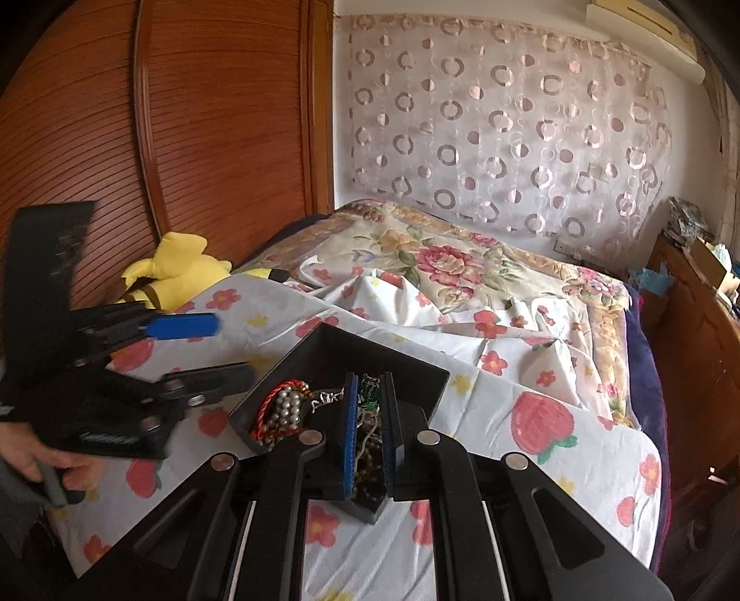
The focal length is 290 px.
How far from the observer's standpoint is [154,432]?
0.081m

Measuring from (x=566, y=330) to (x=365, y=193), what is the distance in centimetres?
183.5

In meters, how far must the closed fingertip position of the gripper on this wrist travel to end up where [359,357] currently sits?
0.128

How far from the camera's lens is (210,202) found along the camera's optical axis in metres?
0.800

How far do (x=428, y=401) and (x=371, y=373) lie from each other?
0.060 m

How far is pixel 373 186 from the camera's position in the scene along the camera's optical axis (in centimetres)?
205.9

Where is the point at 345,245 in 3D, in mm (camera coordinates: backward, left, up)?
(-1021, 84, 241)

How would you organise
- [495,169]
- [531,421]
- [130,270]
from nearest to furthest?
[531,421] → [130,270] → [495,169]

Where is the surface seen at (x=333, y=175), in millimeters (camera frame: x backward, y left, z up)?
(-2138, 291, 1118)

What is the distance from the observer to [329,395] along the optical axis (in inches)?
8.97

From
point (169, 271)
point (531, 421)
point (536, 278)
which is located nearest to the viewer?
point (531, 421)

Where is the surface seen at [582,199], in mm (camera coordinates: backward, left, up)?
(-1342, -1376, 719)

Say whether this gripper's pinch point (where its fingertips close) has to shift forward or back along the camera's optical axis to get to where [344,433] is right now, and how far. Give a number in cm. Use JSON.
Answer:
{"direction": "back", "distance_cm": 4.5}

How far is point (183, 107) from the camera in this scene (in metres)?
0.541

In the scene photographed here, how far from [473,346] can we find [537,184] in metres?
1.582

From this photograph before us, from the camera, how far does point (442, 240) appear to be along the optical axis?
3.772 ft

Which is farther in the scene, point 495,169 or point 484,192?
point 484,192

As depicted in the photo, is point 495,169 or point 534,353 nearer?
point 534,353

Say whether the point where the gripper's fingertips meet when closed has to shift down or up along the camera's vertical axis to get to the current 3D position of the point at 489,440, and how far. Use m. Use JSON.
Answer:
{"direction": "down", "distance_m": 0.083}

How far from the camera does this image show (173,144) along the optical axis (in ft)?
1.904

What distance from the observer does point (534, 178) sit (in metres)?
1.455

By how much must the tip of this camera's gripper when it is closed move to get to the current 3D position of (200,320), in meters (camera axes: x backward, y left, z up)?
(-0.058, 0.127, 0.030)

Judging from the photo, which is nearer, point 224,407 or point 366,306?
point 224,407

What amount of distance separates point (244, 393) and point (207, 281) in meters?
0.475

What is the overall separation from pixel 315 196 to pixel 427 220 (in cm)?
54.5

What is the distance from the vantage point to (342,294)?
2.325ft

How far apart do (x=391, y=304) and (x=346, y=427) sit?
0.647 m
